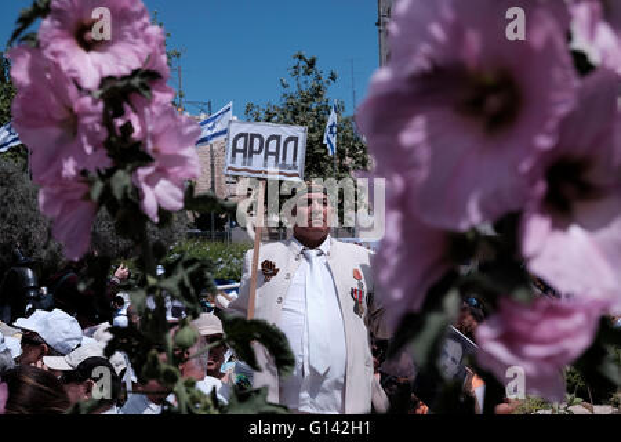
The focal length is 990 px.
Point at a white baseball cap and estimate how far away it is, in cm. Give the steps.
Location: (54, 329)
Edges: (20, 318), (80, 339)
Size in pixels = √((80 - 20)² + (339 - 318)²) = 64 px
True size ≈ 28.9 cm
Depth = focal length · true size / size in pixels = 990 · 28.9 / 64 = 447.0 cm
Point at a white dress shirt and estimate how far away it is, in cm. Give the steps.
Location: (298, 339)
Edges: (298, 242), (315, 412)
Size in pixels = √((315 - 298)² + (412 - 242)²) = 171 px
True size ≈ 61.5 cm
Depth = focal length · true size / size in pixels = 990 · 61.5 / 171 = 356.1 cm
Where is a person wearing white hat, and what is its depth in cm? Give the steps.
Location: (207, 358)
Edges: (203, 314), (210, 394)
Size in pixels = √((210 - 203)² + (394 - 314)²) = 80 px
True size ≈ 30.8 cm
Depth = focal length · true size / size in pixels = 990 · 30.8 / 80 = 381.1 cm
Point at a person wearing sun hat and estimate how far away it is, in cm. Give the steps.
Location: (316, 311)
Edges: (302, 187), (327, 413)
Size in pixels = √((327 - 302)² + (413 - 187)²) = 227 px
True size ≈ 84.6 cm
Depth = focal length · true size / size in pixels = 990 · 84.6 / 227 = 369.0 cm
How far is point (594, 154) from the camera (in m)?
1.736
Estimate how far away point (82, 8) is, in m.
1.977
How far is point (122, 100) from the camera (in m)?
1.983
